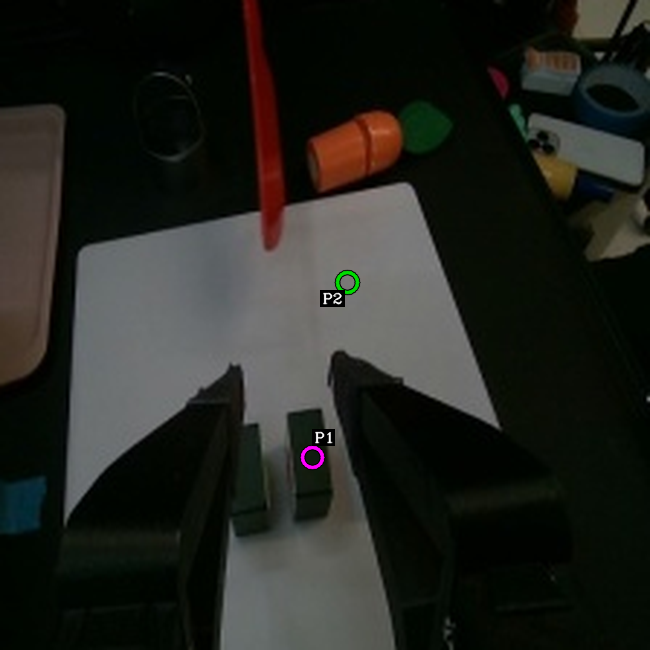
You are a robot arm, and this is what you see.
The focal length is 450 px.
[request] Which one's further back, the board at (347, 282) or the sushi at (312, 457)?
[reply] The board.
